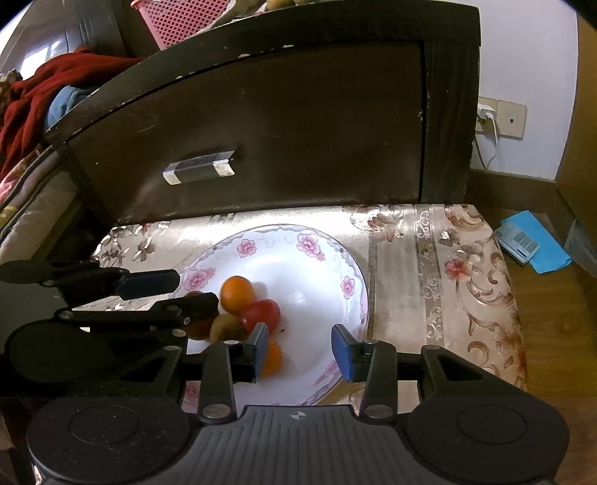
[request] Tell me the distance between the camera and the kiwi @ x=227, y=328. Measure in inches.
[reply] 8
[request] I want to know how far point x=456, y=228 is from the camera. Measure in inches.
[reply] 9
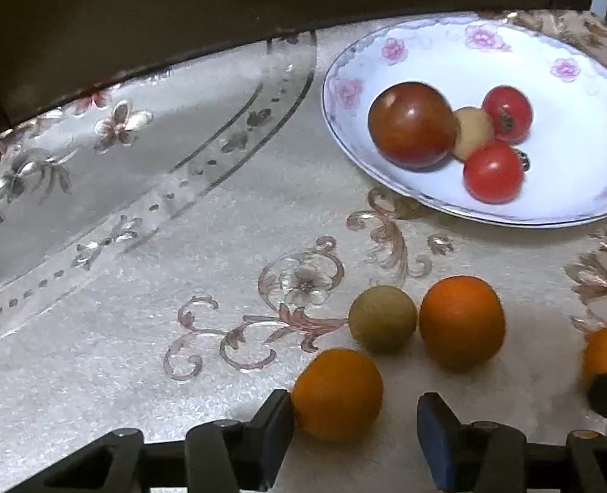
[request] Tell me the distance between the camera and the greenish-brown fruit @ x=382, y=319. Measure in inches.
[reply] 6
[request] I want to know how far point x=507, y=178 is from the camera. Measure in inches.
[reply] 7
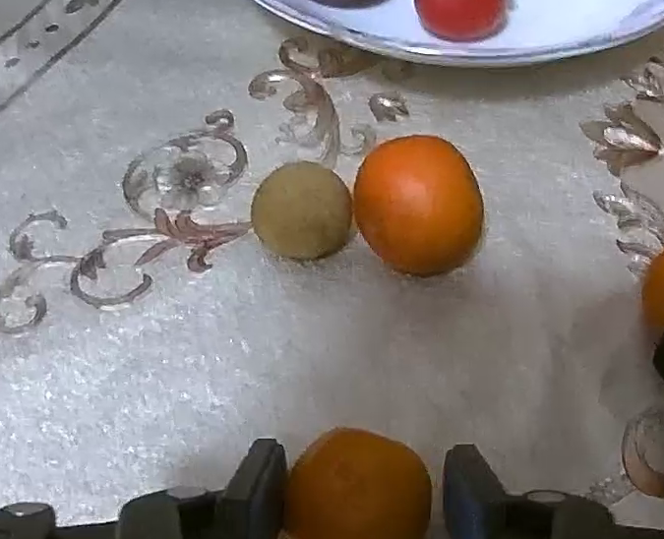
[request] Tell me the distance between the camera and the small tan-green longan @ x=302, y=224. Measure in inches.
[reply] 7
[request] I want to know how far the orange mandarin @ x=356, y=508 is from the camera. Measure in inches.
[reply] 5
